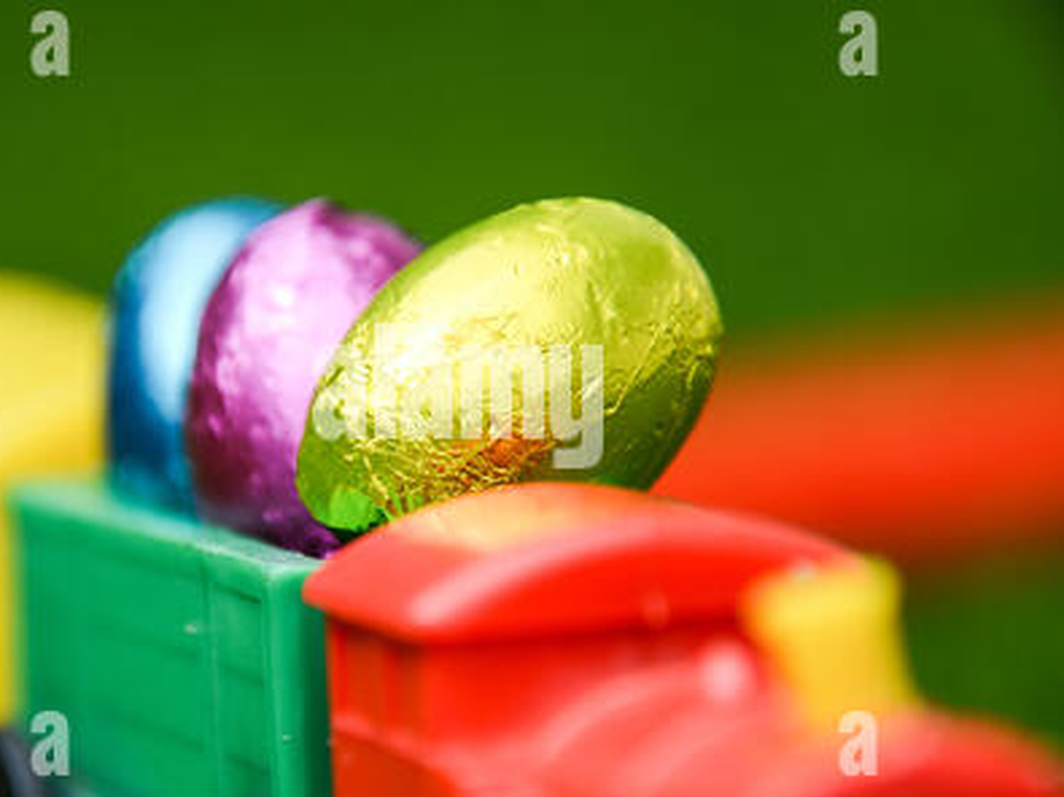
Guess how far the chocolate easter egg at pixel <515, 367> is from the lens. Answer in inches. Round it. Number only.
10

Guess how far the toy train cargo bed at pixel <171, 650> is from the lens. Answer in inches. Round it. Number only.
11

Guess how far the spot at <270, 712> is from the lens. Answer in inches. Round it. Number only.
10

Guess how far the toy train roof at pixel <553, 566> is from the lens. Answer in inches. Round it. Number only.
9

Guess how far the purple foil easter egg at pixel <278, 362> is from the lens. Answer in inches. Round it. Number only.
11

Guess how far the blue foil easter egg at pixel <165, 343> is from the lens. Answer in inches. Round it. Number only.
12

